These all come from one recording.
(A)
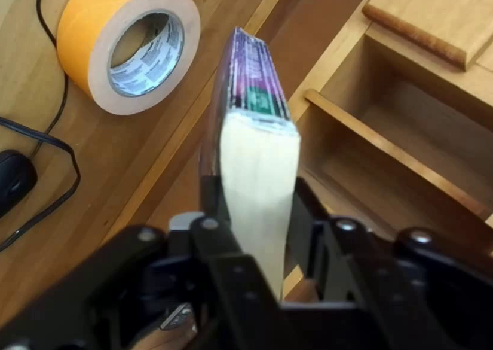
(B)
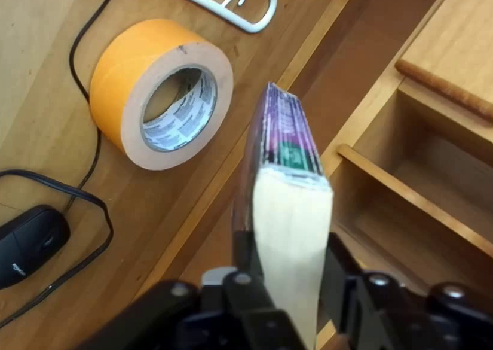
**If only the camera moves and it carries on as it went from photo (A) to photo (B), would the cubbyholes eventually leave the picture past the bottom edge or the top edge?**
the bottom edge

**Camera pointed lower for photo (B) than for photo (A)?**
no

